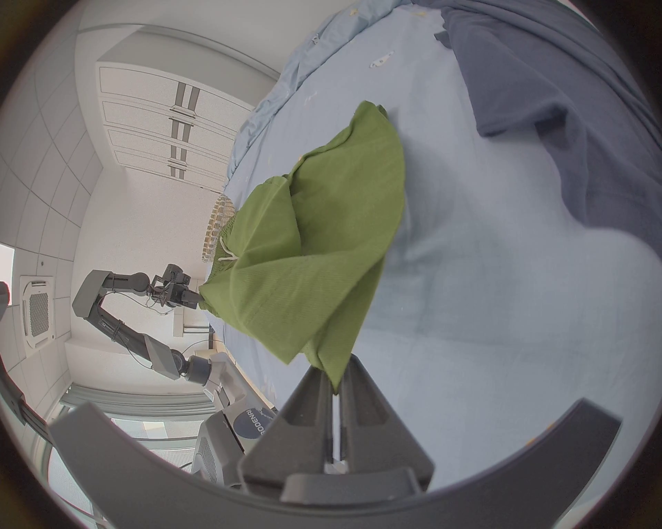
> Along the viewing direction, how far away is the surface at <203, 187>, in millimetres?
It's 2016 mm away.
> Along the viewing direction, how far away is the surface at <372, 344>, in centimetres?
Approximately 14.1 cm.
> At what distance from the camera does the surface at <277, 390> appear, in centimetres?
Estimated at 23.3 cm.
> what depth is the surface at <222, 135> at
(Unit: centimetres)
It's 121.9 cm away.
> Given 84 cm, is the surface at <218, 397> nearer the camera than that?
yep
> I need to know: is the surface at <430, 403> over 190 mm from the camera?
nope
